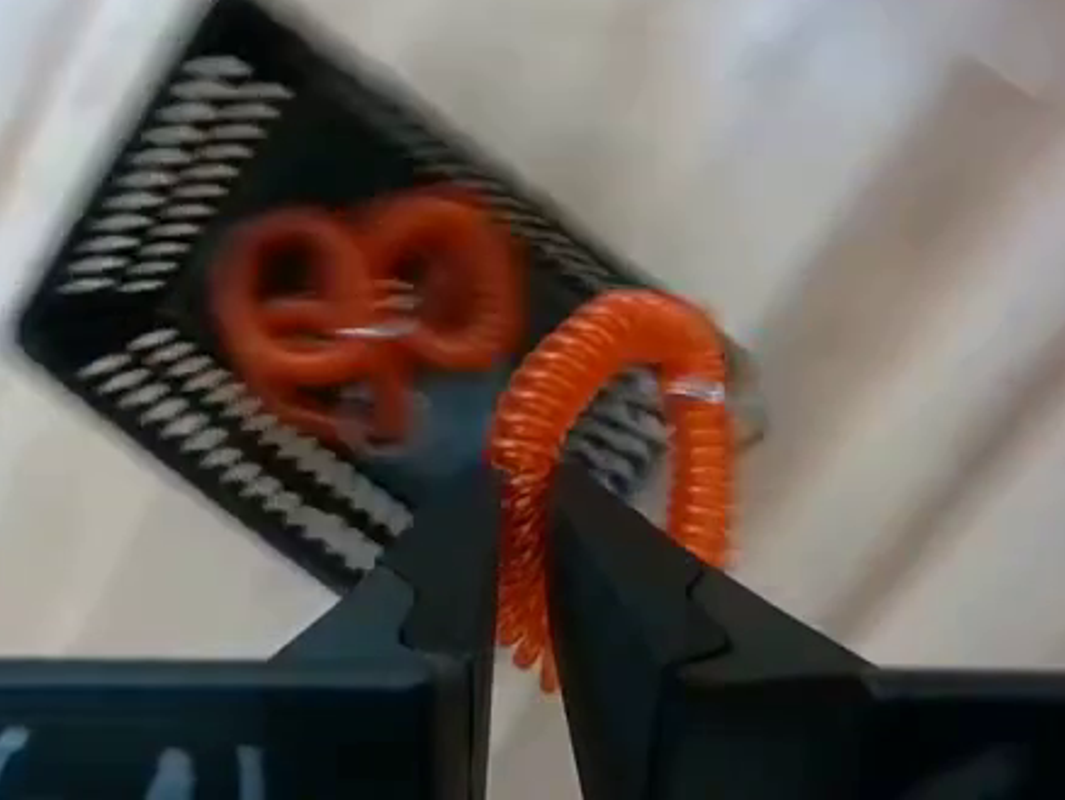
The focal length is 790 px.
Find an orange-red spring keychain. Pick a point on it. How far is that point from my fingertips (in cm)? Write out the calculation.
Where the fingertips would meet: at (530, 508), depth ~ 11.0 cm
Orange-red spring keychain: at (319, 339), depth ~ 22.4 cm
Forward = object depth - fingertip depth = 22.4 - 11.0 = 11.4 cm
Right of the fingertips ~ -4.9 cm
Down from the fingertips ~ -2.8 cm
Straight-line distance = sqrt(forward**2 + right**2 + down**2) = sqrt(11.4**2 + (-4.9)**2 + (-2.8)**2) = 12.7 cm
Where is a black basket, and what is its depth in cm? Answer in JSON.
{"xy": [271, 130], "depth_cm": 23.4}
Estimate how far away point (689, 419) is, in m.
0.11
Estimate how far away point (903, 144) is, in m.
0.22
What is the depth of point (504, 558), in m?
0.10
